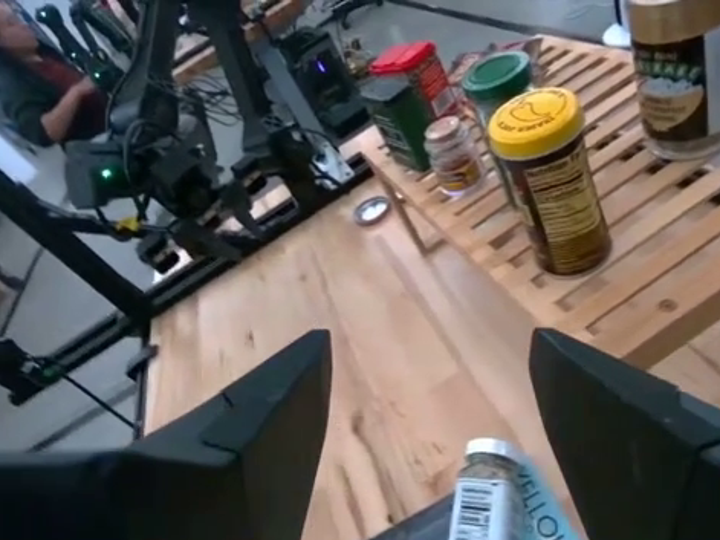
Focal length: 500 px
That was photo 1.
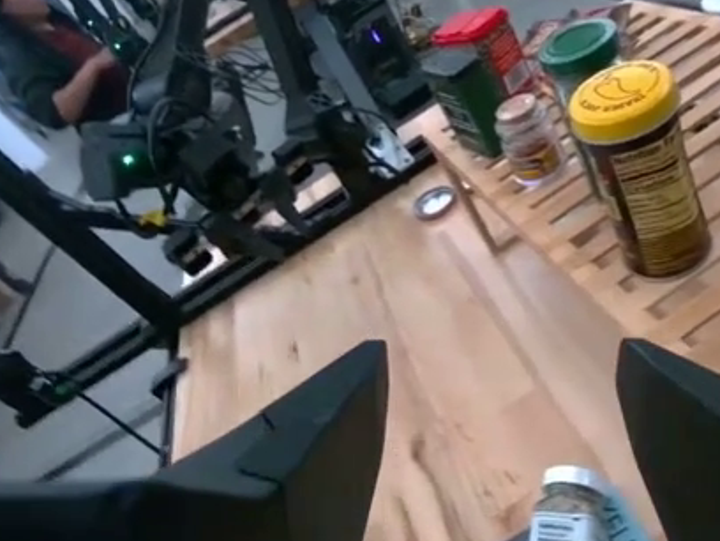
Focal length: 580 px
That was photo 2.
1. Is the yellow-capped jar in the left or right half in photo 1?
Right.
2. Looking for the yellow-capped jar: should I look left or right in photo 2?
Right.
